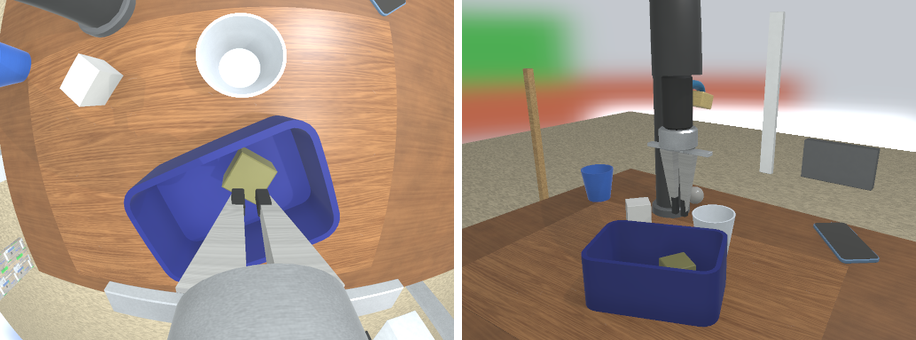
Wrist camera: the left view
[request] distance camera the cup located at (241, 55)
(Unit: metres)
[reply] About 0.248 metres from the camera.
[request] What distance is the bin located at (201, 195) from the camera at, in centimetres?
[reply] I'd say 30.2 centimetres.
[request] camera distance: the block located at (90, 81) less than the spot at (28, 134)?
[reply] yep
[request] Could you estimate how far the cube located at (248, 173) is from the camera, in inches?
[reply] 9.6 inches from the camera.
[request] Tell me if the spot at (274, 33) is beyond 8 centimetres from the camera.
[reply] yep
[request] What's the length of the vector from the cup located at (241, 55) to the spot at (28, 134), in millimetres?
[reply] 386 millimetres or so.
